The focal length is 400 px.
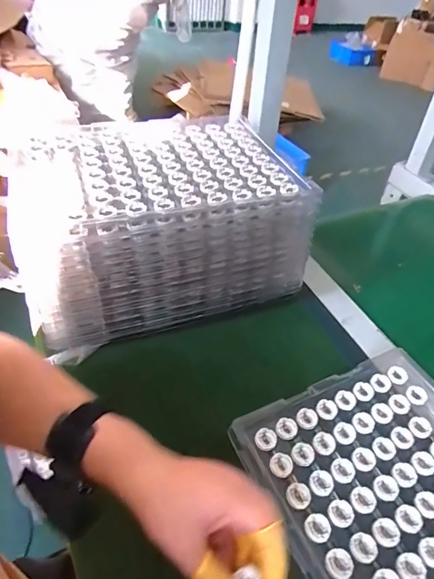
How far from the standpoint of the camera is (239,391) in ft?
1.764

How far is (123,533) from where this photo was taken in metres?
0.339

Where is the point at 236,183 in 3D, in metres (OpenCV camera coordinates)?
(0.024, -0.132, 0.498)

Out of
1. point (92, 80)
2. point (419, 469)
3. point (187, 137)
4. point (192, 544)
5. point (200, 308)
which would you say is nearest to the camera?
point (192, 544)

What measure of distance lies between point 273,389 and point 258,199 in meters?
0.252

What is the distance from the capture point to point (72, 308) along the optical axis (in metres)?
0.455

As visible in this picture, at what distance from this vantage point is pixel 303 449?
43.1cm

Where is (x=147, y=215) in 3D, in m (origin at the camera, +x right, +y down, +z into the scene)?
(-0.075, -0.079, 0.431)

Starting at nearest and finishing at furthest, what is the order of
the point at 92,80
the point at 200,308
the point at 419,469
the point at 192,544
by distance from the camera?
the point at 192,544, the point at 419,469, the point at 200,308, the point at 92,80

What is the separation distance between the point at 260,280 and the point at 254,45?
380mm

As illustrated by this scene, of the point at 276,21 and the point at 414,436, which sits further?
the point at 276,21

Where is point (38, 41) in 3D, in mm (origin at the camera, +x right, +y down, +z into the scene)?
(-978, -1356, 2188)

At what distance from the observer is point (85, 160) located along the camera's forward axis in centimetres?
51.8

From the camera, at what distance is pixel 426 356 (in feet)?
4.044

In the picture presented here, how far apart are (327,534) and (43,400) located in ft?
0.937

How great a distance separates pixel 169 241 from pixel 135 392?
0.205 m

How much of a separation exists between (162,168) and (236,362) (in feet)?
0.887

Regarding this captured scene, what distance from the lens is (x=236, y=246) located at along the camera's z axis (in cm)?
49.2

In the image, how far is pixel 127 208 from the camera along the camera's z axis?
1.429ft

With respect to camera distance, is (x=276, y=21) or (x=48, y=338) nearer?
(x=48, y=338)

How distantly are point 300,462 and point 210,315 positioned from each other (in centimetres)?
22.0

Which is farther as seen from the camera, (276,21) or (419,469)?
(276,21)

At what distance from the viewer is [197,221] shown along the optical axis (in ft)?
1.487
